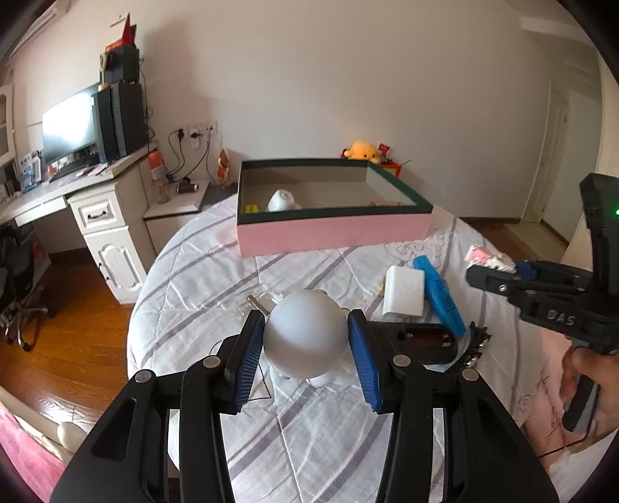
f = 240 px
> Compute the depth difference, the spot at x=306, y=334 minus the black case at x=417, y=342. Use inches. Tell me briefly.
Something like -3.4 inches.
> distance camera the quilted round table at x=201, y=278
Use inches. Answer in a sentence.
That's 9.8 inches.
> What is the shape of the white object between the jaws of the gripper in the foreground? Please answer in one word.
Sphere
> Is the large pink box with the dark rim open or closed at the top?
Open at the top
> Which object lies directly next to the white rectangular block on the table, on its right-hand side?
An elongated blue object lies directly to the right of the white block.
